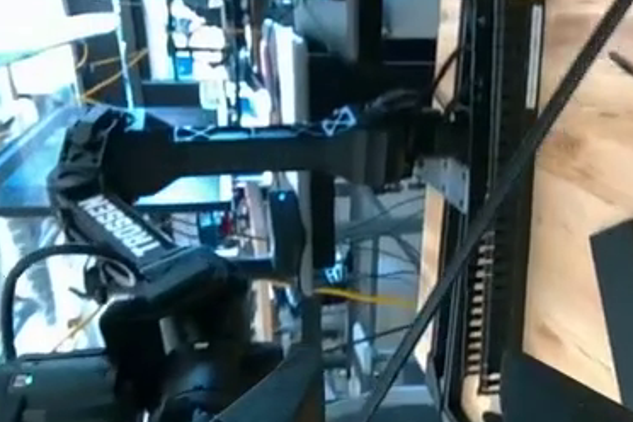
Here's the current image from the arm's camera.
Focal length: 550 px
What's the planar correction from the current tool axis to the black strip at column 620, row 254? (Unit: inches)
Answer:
7 in right, then 3 in down.
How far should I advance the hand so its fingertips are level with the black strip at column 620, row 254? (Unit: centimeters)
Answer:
30 cm.
